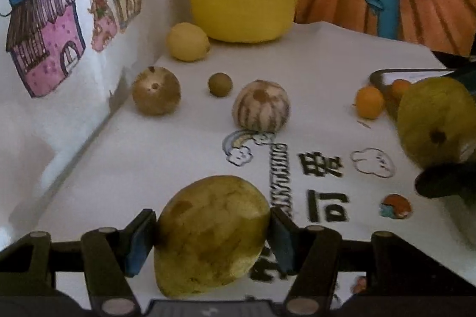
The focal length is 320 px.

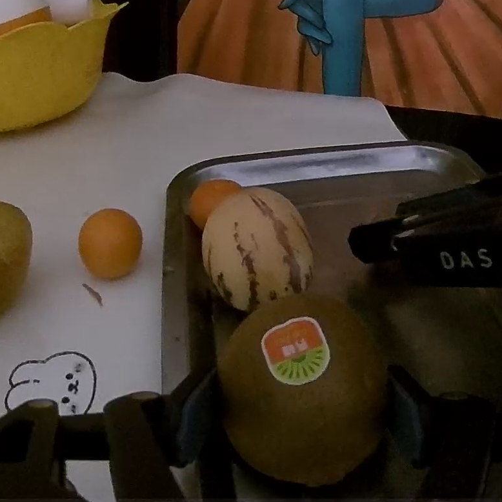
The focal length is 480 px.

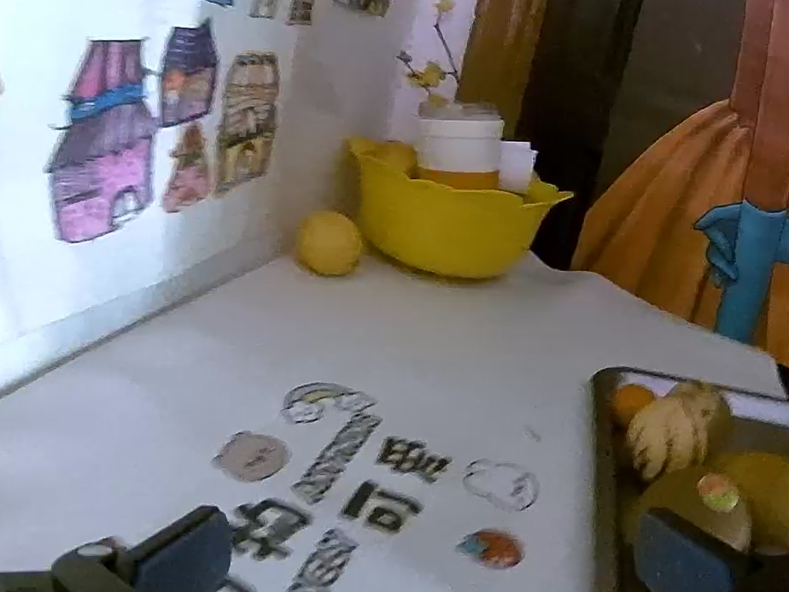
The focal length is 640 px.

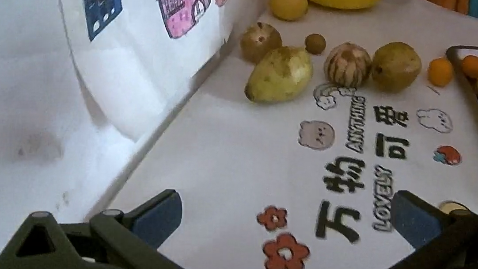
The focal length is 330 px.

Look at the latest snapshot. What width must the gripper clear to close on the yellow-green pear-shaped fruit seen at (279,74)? A gripper closing on the yellow-green pear-shaped fruit seen at (279,74) needs an opening of about 6 cm.
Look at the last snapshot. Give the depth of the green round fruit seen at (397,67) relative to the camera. The range from the camera to the green round fruit seen at (397,67) is 33 cm.
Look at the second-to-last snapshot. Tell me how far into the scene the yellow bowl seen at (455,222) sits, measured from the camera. The camera sees the yellow bowl seen at (455,222) at a depth of 54 cm.
